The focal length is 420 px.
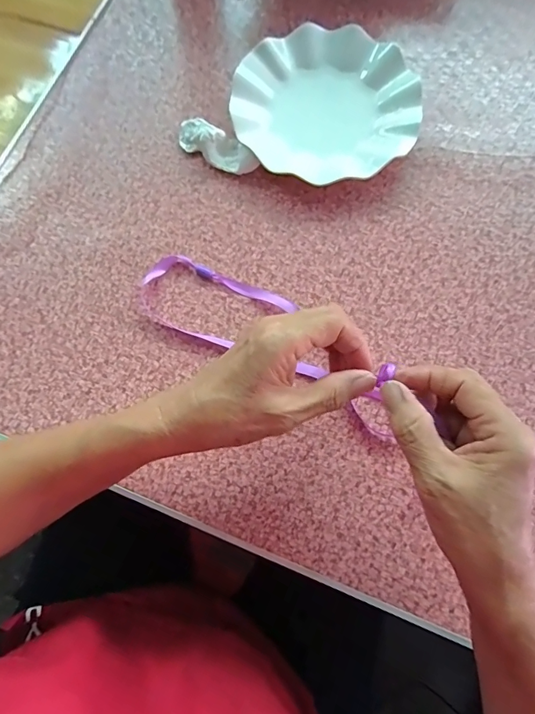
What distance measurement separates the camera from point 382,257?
1.296 ft

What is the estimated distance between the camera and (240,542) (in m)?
0.331

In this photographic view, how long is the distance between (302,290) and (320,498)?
7.19 inches

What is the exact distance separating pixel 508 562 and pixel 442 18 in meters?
0.545

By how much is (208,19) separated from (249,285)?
1.065 feet

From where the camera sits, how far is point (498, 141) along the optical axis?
0.422 m

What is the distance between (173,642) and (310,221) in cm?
37.5

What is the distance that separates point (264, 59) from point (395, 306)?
0.286 m

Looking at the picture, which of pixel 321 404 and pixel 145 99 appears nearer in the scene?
pixel 321 404

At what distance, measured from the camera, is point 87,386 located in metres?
0.371

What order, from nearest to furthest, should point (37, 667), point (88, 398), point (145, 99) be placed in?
1. point (37, 667)
2. point (88, 398)
3. point (145, 99)

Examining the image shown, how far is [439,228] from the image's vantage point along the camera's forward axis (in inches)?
15.74

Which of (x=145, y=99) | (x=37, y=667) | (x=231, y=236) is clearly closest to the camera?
(x=37, y=667)

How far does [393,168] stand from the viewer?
0.417m

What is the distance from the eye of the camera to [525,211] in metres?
0.402

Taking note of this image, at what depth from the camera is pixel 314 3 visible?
0.472 meters

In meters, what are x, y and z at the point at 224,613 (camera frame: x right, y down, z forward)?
(-0.044, 0.261, 0.429)

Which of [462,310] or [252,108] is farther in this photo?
[252,108]

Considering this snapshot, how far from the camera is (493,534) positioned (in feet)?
0.711

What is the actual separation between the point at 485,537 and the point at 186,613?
0.291 m

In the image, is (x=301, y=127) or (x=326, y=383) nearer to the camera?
(x=326, y=383)

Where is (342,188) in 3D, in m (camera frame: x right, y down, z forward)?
(0.074, -0.165, 0.414)

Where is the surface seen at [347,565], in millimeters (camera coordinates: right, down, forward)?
(62, 161, 326)
